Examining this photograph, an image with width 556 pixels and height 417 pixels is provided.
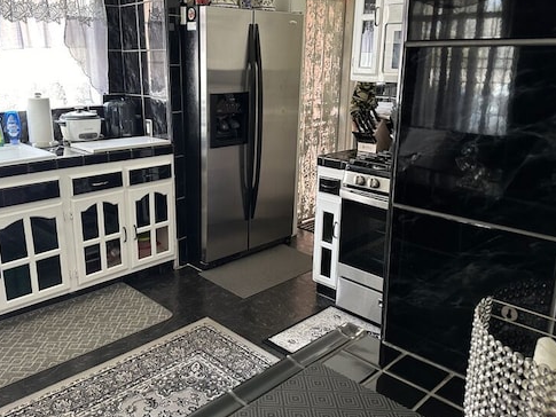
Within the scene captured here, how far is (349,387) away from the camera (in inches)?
38.8

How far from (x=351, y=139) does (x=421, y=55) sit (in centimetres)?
340

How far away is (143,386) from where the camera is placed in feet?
7.99

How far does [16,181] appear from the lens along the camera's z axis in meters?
2.74

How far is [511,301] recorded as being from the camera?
43.2 inches

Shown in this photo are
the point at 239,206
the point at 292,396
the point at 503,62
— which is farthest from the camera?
the point at 239,206

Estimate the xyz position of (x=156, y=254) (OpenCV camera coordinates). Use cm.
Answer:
(-90, 34, 357)

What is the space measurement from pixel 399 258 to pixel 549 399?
973 millimetres

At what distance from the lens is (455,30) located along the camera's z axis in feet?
4.93

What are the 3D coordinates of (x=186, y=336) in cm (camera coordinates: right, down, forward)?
(-54, 75, 287)

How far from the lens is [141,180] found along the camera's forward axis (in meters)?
3.35

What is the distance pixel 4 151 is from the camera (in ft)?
10.2

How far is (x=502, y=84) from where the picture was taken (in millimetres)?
1503

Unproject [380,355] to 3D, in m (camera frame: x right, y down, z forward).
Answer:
(0.23, 0.34, 1.16)

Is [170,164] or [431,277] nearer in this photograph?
[431,277]

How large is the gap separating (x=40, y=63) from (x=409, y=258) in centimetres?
293

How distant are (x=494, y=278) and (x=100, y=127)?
2861 mm

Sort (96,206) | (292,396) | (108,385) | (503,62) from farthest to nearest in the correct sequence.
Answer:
(96,206) → (108,385) → (503,62) → (292,396)

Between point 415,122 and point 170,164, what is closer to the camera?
point 415,122

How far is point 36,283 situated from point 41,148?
0.91 meters

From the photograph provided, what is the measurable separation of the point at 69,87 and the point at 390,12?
2311mm

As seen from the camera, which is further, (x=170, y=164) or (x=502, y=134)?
(x=170, y=164)

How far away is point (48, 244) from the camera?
297cm
